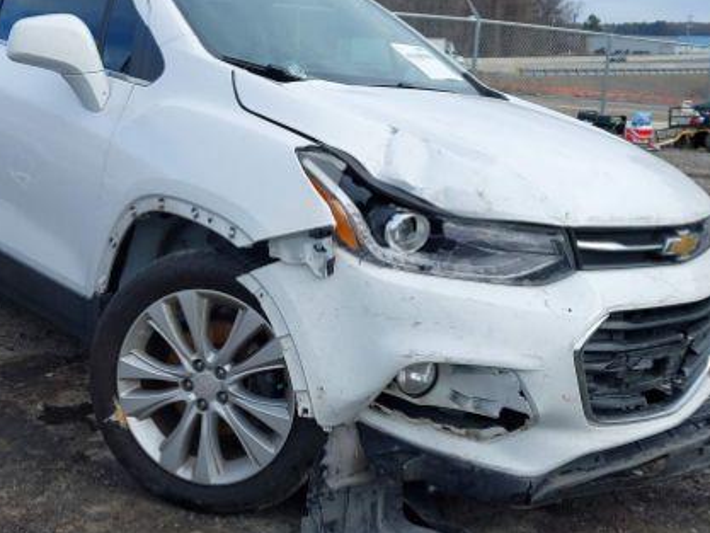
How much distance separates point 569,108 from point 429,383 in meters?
15.5

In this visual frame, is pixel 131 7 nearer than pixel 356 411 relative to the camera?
No

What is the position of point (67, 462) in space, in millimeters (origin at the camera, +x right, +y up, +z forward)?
(-995, -676, 3039)

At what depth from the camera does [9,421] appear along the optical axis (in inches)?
130

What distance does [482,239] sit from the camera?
2.39 metres

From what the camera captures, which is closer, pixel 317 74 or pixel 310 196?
pixel 310 196

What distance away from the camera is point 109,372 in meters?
2.79

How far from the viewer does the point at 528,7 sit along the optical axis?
43458 mm

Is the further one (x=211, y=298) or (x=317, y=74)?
(x=317, y=74)

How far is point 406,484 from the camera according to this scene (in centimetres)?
261

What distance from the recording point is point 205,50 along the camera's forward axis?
284cm

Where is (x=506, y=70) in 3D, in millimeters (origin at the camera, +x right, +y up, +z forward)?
(2644, 3427, 15439)

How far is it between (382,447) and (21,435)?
60.2 inches

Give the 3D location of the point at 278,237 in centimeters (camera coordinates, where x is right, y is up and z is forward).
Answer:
(-21, 8, 239)

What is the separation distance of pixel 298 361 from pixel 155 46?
4.08ft

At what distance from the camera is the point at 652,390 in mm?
2669

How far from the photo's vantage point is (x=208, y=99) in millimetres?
2708

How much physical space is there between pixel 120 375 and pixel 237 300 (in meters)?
0.54

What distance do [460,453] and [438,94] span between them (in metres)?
1.53

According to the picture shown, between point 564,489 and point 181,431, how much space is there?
44.4 inches

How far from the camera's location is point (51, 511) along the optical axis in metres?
2.74
